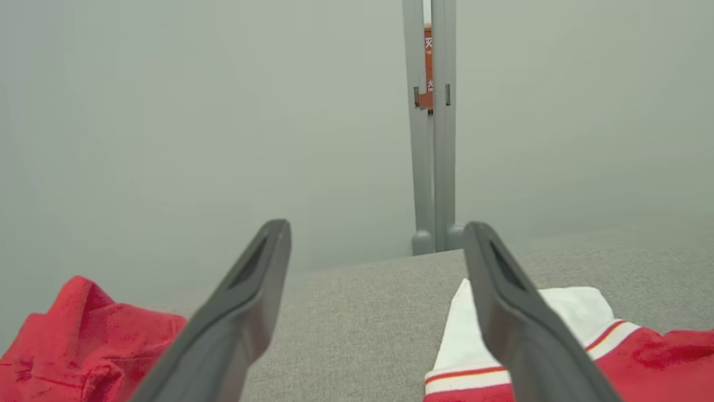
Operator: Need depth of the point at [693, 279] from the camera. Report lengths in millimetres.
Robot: 362
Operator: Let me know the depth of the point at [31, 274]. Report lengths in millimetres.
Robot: 719
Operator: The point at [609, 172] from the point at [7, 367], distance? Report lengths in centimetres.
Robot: 89.3
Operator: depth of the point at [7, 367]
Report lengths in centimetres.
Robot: 24.5
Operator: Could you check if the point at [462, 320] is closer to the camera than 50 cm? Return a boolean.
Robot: True
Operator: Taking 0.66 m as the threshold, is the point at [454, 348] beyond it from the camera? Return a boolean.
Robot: False
